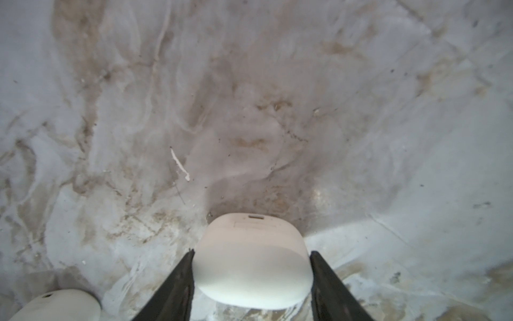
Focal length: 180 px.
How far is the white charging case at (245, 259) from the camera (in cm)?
7.8
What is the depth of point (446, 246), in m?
0.101
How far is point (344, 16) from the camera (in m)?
0.070
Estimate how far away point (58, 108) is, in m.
0.092
